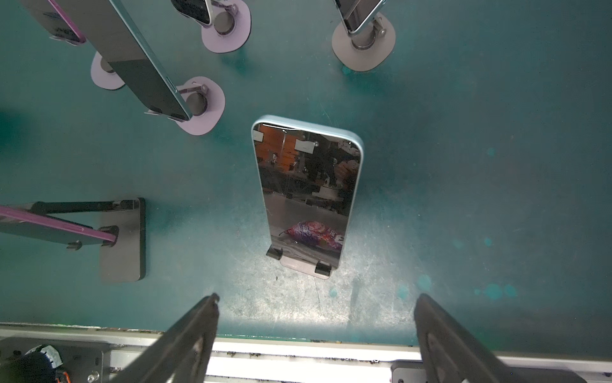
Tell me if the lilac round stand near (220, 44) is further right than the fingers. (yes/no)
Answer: No.
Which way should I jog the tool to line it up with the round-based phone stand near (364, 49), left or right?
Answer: Right.
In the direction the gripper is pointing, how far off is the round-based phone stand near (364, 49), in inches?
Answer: 11.3 in.
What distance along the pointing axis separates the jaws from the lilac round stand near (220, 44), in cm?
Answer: 33.3 cm.
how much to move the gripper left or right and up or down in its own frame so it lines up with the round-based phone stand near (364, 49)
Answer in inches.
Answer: 2.7 in to the right; 4.4 in up.
